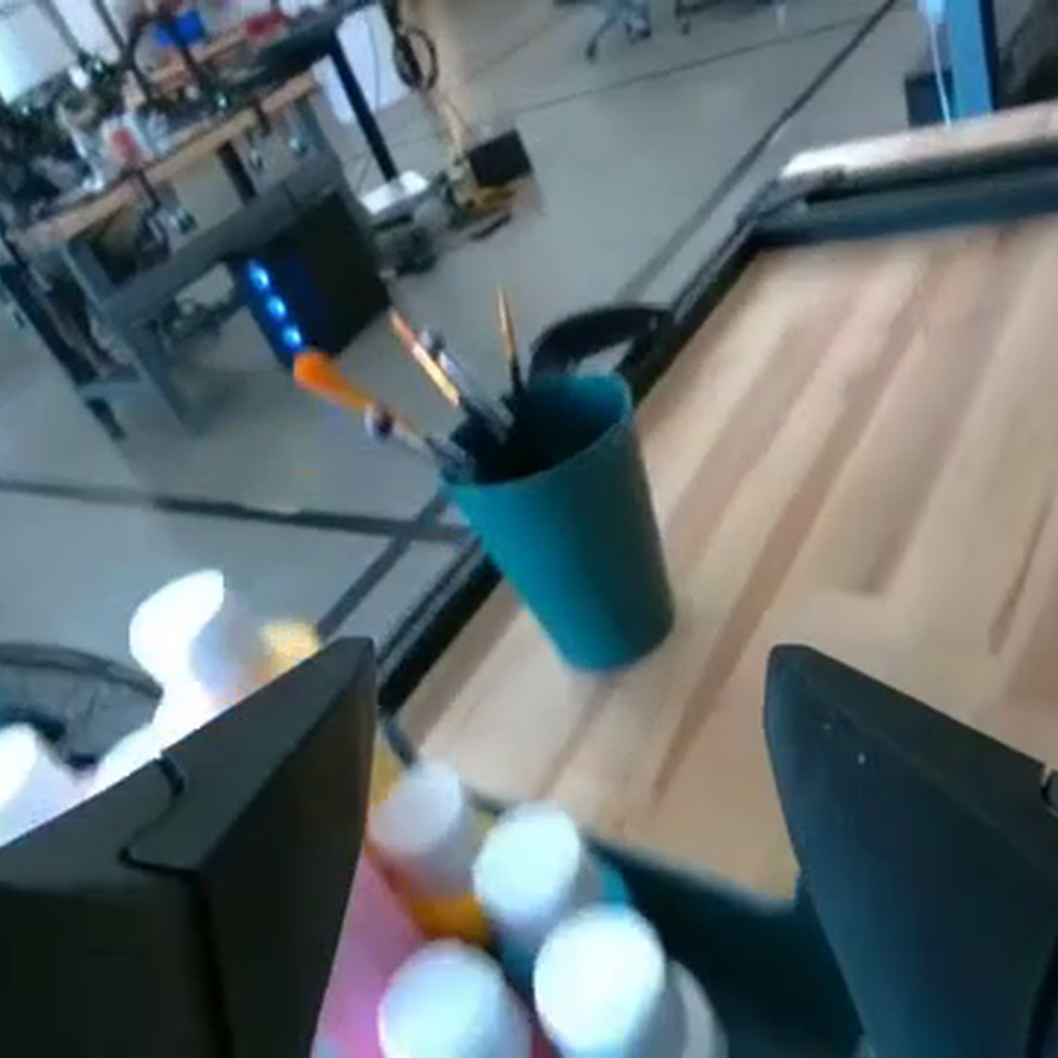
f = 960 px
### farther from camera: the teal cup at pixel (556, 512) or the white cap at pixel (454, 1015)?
the teal cup

